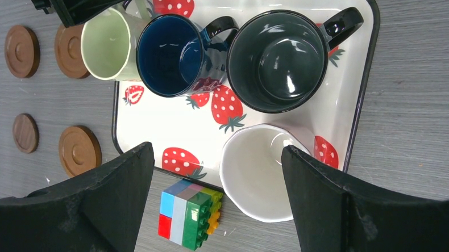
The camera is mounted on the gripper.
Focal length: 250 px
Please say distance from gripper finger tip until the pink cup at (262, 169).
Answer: 4.8 in
